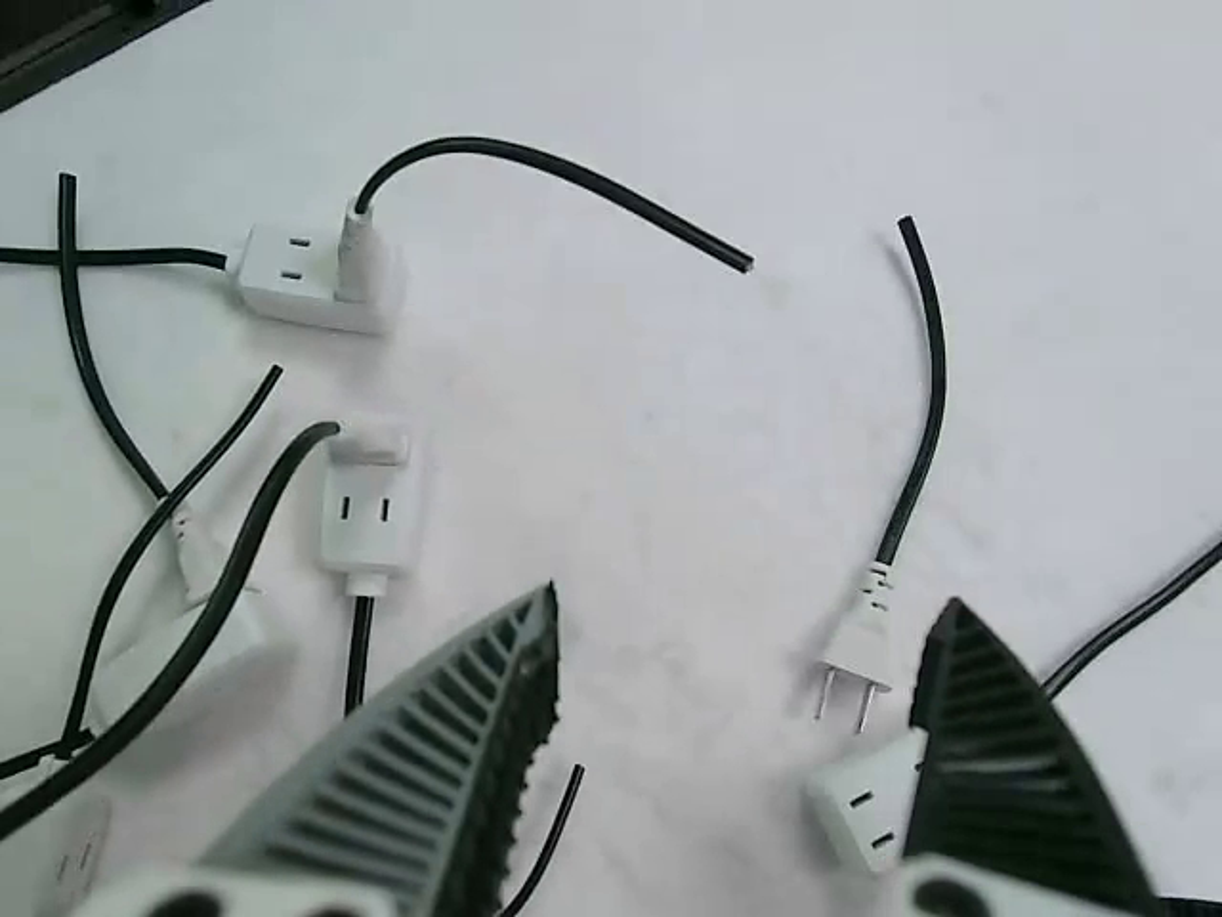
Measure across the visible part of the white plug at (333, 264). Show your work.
Actual size ≈ 5.8 cm
Endpoints: (240, 254), (405, 273)
Size in pixels = √((405 - 240)² + (273 - 254)²) = 166 px
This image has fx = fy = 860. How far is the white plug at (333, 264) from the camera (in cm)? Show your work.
Depth = focal length × actual size / size in pixels = 860 × 5.8 / 166 = 30.0 cm
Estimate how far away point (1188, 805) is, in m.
0.260
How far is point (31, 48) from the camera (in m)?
0.339
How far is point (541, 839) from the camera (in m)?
0.261
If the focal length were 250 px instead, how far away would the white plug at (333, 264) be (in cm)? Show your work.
Depth = focal length × actual size / size in pixels = 250 × 5.8 / 166 = 8.7 cm
